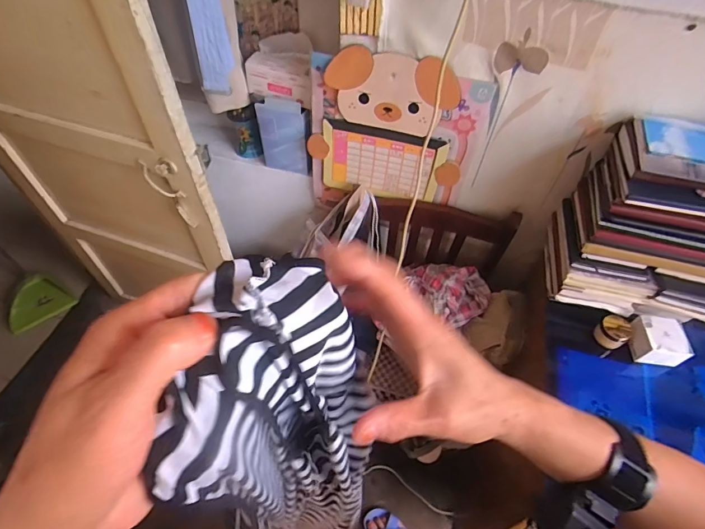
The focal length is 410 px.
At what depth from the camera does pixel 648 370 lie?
2.497ft

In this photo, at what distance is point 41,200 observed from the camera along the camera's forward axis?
1.22 meters

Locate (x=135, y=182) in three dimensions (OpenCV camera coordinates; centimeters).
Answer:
(-53.7, -20.3, 100.0)

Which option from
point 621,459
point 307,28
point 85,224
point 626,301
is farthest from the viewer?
point 85,224

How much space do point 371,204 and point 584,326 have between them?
1.682 feet

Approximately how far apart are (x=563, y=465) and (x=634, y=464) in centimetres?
4.9

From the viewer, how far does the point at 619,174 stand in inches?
27.55

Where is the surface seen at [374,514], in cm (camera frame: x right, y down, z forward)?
(7.2, 79.8, 131.3)

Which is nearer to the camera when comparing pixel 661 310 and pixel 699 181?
pixel 699 181

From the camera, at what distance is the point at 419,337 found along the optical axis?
275 millimetres

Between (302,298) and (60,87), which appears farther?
(60,87)

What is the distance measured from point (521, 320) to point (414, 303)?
79.9 centimetres

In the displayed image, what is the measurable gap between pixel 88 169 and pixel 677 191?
1267 mm

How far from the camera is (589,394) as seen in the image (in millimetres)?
747

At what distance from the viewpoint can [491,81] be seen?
735 millimetres

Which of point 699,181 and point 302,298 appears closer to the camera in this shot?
point 302,298

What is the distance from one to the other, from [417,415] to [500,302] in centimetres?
81.3

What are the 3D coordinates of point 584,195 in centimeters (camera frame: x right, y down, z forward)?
(45.1, -13.3, 80.9)

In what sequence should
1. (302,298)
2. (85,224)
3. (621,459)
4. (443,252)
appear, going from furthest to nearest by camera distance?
(85,224), (443,252), (621,459), (302,298)

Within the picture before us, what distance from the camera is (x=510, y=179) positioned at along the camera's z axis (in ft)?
2.93

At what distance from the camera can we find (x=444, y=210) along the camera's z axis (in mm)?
989

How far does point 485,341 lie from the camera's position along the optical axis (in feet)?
3.21

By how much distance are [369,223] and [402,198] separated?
0.331ft
